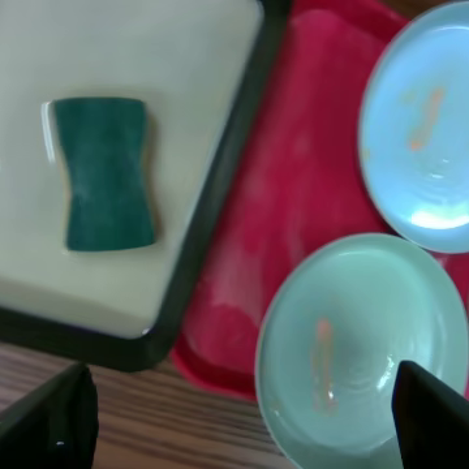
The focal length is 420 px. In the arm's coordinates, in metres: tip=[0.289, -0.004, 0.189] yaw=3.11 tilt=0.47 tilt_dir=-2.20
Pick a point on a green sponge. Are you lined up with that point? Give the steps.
Green sponge: at (102, 123)
Where the gripper would land: (162, 265)
Offset right in the image ≈ -0.037 m
Offset up in the image ≈ 0.087 m
Image right, in the arm's axes = (cos(yaw), sin(yaw)) = (cos(3.11), sin(3.11)) = (-1.000, 0.032)
Image up, in the arm's axes = (-sin(yaw), cos(yaw)) = (-0.032, -1.000)
Move = offset right × image right + offset up × image up = -0.037 × (-1.000, 0.032) + 0.087 × (-0.032, -1.000) = (0.034, -0.088) m
Target = tip + move = (0.289, -0.004) + (0.034, -0.088) = (0.323, -0.092) m
Length of the move = √(0.034² + (-0.088)²) = 0.094 m
Lined up (within 0.02 m)? 0.094 ≥ 0.02, so no
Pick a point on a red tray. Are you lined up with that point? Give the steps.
Red tray: at (298, 206)
Where the gripper would land: (162, 265)
Offset right in the image ≈ 0.100 m
Offset up in the image ≈ 0.040 m
Image right, in the arm's axes = (cos(yaw), sin(yaw)) = (cos(3.11), sin(3.11)) = (-1.000, 0.032)
Image up, in the arm's axes = (-sin(yaw), cos(yaw)) = (-0.032, -1.000)
Move = offset right × image right + offset up × image up = 0.100 × (-1.000, 0.032) + 0.040 × (-0.032, -1.000) = (-0.101, -0.037) m
Target = tip + move = (0.289, -0.004) + (-0.101, -0.037) = (0.188, -0.041) m
Length of the move = √((-0.101)² + (-0.037)²) = 0.108 m
Lined up (within 0.02 m)? 0.108 ≥ 0.02, so no
